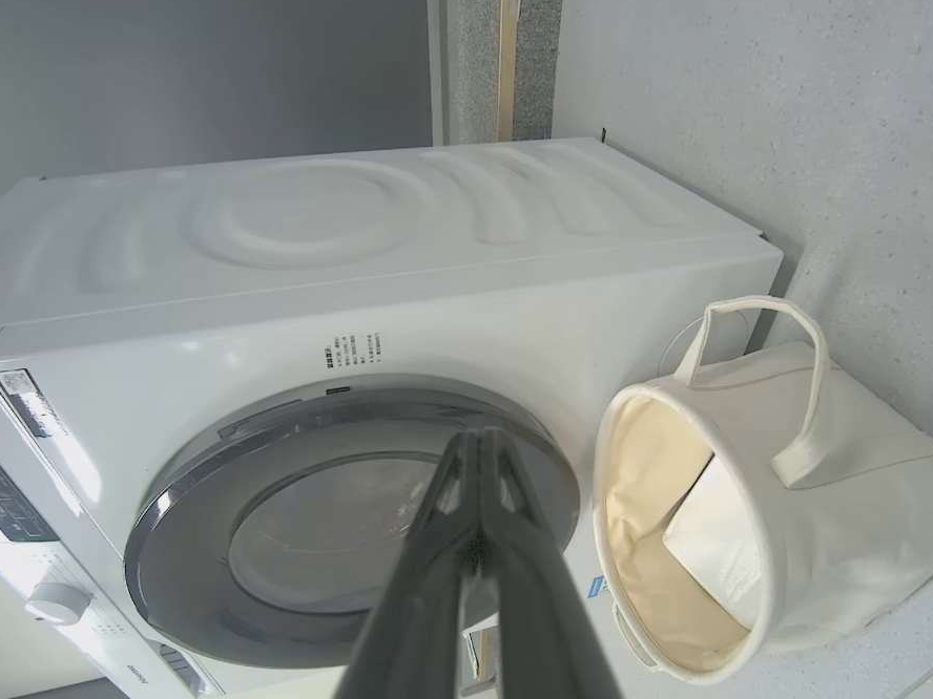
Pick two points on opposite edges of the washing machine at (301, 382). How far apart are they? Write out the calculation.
Physical size ≈ 70.0 cm
Opposite edges: (283, 159), (324, 667)
Size in pixels = √((324 - 283)² + (667 - 159)²) = 510 px
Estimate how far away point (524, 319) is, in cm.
49.3
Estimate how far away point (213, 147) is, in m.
1.038
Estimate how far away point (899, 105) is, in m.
0.456
